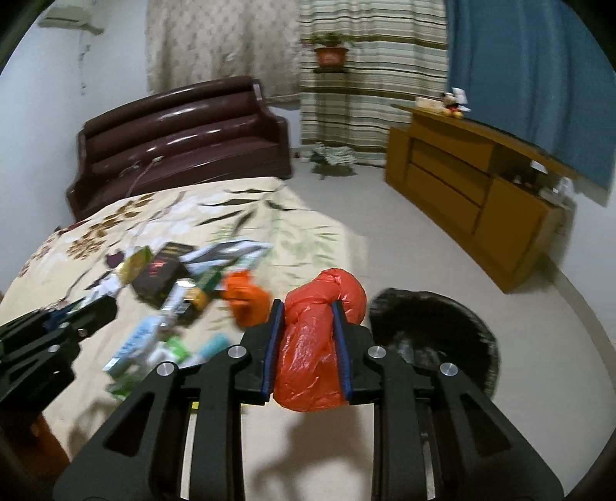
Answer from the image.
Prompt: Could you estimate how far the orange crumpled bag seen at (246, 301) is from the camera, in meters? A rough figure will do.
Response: Around 0.19 meters.

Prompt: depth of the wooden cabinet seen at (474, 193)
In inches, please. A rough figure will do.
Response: Estimated at 39 inches.

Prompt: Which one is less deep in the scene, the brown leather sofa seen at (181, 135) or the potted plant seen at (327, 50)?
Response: The nearer one is the potted plant.

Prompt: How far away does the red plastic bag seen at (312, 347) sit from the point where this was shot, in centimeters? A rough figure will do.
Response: It's 9 centimeters away.

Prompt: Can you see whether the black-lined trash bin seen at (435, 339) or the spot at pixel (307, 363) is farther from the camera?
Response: That's the black-lined trash bin seen at (435, 339).

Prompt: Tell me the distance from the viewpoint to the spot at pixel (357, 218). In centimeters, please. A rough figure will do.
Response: 146 centimeters or so.

